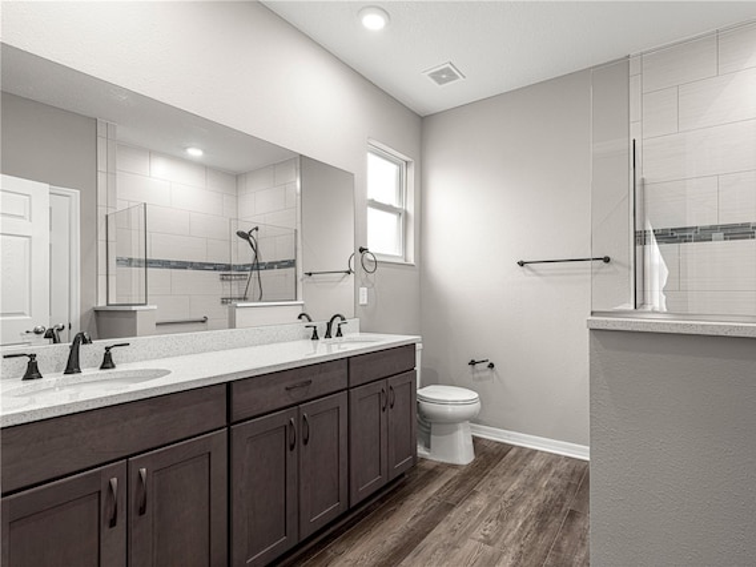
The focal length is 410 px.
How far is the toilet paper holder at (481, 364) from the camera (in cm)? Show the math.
Opposite edges: (467, 362), (495, 364)
True size ≈ 21.7 cm
Apparent size = √((495 − 467)² + (364 − 362)²) = 28 px
Distance = focal length × true size / apparent size = 410 × 21.7 / 28 = 317.8 cm
